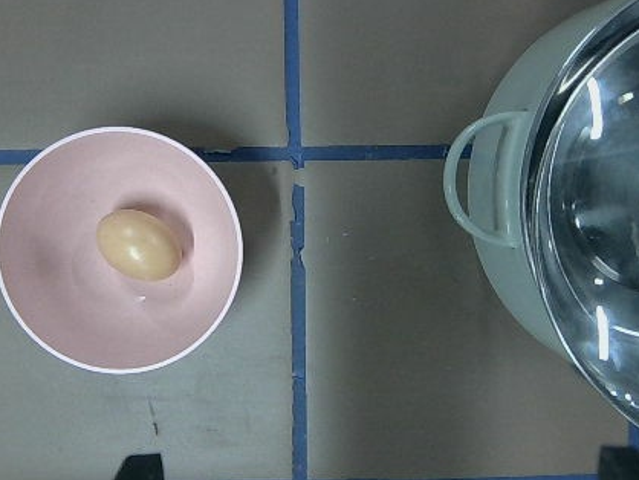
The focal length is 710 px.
Q1. State whether the pink bowl at (104, 320) lies to the right or left of the pot at (633, 211) as seen in the image.
A1. left

Q2. Moving right, would the egg at (138, 243) be retreating from the gripper? Reply YES or NO.
A2. NO

Q3. To drag the pot at (633, 211) across to the pink bowl at (104, 320), does it go up or down in the image?
A3. down

